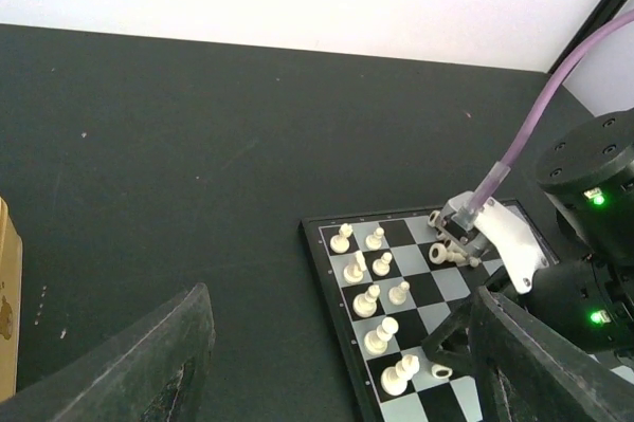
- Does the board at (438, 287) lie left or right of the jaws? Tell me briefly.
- With respect to the fingers, the board at (438, 287) is located on the right.
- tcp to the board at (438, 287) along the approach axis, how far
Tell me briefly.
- Looking down the gripper's axis, the fingertips are behind the board at (438, 287) by 0.230 m.
